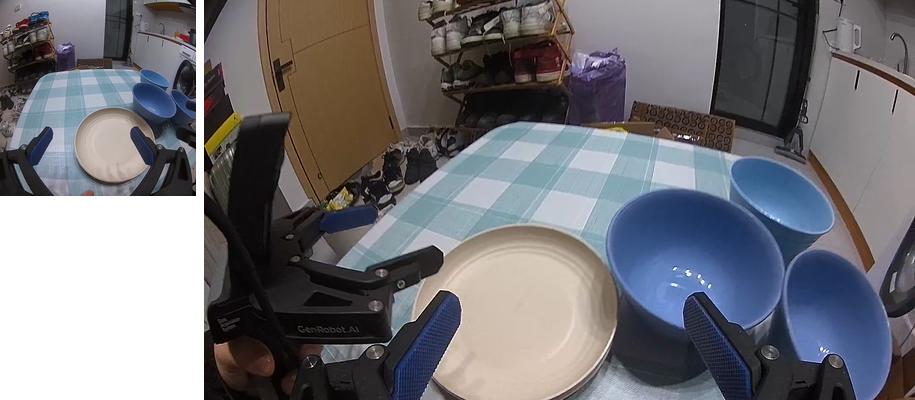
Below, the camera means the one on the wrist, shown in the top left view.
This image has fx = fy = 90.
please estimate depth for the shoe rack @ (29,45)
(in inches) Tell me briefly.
Looking through the camera, the shoe rack @ (29,45) is about 25.3 inches away.
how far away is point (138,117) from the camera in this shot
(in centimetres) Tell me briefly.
The depth of point (138,117) is 24.5 centimetres.
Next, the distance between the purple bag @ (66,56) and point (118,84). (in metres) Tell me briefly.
The estimated distance from point (118,84) to the purple bag @ (66,56) is 0.641 metres.
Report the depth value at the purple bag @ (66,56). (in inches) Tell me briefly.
The purple bag @ (66,56) lies at roughly 31.6 inches from the camera.
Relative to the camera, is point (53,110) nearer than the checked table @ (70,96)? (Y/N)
Y
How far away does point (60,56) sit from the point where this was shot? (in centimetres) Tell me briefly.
Seen from the camera, point (60,56) lies at a depth of 79.4 centimetres.
